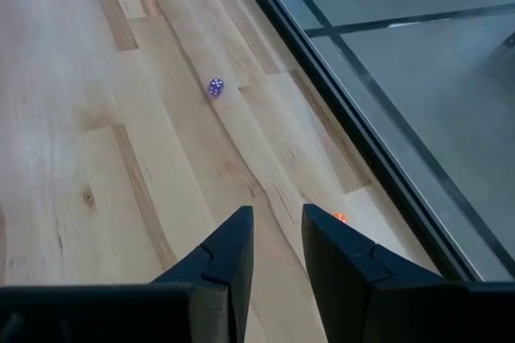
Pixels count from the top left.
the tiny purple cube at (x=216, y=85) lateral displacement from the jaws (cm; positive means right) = -5.2
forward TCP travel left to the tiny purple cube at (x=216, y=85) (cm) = 25.2
